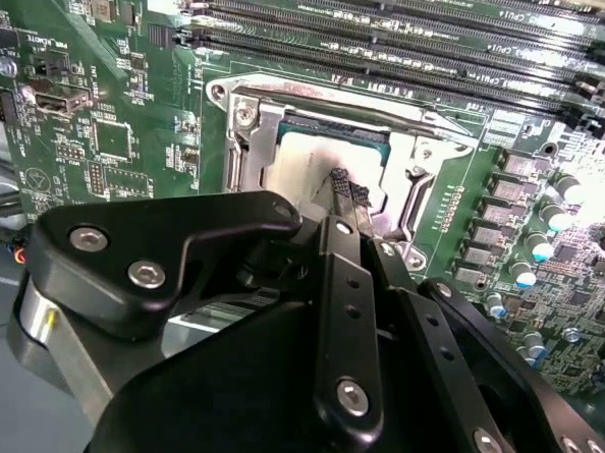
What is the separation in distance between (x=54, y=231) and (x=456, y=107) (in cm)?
13.0

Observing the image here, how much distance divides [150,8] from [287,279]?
9.5cm

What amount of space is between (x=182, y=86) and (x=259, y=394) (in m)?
0.129

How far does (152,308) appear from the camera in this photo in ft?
0.225

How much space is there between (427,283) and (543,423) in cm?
4.7

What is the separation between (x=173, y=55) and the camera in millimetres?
151

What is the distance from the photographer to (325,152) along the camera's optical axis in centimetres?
15.3

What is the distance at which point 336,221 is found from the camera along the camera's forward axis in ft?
0.396

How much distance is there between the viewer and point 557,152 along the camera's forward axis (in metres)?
0.147

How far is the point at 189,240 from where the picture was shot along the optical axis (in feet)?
0.280

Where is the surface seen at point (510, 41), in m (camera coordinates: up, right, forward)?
(0.061, 0.068, 0.130)

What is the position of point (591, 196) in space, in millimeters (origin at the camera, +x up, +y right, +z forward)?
(11, 112, 153)

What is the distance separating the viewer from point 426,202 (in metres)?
0.163

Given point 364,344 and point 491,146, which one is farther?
point 491,146

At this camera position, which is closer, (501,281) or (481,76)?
(481,76)

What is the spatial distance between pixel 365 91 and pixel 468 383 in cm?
10.5

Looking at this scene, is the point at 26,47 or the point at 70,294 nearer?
the point at 70,294

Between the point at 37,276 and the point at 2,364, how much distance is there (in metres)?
0.144

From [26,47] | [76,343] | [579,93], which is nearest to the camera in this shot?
[76,343]

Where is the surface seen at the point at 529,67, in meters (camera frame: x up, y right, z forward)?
(0.053, 0.076, 0.132)

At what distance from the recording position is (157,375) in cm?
6.1

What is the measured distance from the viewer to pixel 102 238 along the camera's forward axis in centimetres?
7.5

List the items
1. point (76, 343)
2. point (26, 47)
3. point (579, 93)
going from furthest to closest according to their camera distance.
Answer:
point (26, 47) > point (579, 93) > point (76, 343)
